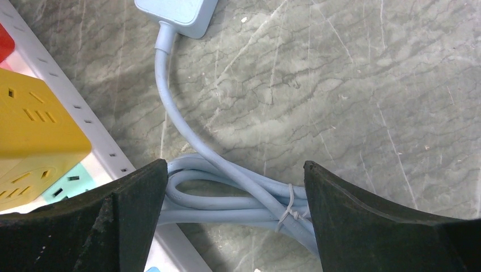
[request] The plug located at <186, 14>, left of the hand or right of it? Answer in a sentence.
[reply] Aligning the TCP with the plug located at <186, 14> requires a shift to the left.
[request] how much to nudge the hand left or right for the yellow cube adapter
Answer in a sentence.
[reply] The left/right displacement of the yellow cube adapter relative to the tool tip is 9.8 cm to the left.
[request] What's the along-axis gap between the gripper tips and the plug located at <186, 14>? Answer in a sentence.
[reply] Along where the gripper points, the separation between its tips and the plug located at <186, 14> is 7.5 cm.
